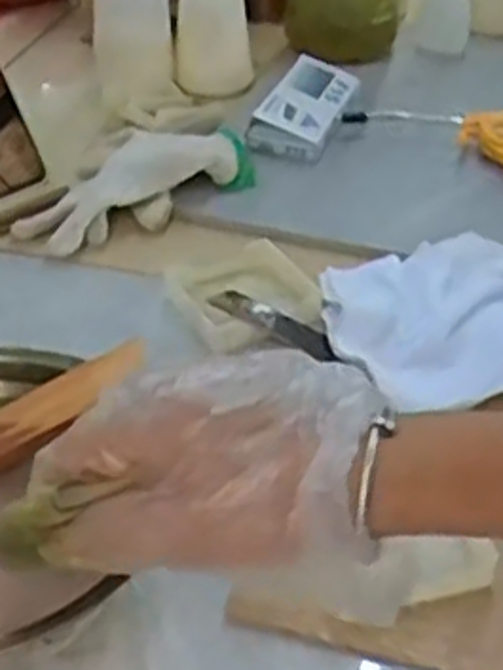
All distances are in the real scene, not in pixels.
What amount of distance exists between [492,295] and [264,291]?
0.14 meters

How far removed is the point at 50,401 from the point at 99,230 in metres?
0.24

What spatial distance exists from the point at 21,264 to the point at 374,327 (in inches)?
9.19

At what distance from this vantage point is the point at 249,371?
365mm

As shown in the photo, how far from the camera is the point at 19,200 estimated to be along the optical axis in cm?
72.2

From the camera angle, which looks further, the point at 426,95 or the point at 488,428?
the point at 426,95

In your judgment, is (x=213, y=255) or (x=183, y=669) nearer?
(x=183, y=669)

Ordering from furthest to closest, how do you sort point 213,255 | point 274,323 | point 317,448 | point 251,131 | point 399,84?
point 399,84 > point 251,131 > point 213,255 > point 274,323 > point 317,448

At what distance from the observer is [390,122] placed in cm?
82.5

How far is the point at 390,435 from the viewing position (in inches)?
13.92

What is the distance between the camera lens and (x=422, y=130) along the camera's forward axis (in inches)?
32.56

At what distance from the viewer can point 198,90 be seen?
0.92m

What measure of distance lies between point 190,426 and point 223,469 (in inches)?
0.68

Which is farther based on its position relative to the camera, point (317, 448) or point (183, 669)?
point (183, 669)

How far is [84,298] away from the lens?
64.5 centimetres

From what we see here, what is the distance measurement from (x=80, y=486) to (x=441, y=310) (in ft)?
1.03

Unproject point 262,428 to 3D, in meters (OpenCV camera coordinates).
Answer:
(0.004, 0.030, 0.351)

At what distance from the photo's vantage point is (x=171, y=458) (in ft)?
1.15

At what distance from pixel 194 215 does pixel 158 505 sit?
0.43 meters

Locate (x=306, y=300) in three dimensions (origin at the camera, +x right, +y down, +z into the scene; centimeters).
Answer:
(3.4, -2.2, 66.4)

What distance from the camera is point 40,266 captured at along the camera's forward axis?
685 millimetres

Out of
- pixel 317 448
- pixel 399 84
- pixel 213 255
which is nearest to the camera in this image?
pixel 317 448

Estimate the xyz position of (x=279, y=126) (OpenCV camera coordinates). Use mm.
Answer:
(22, -158, 799)
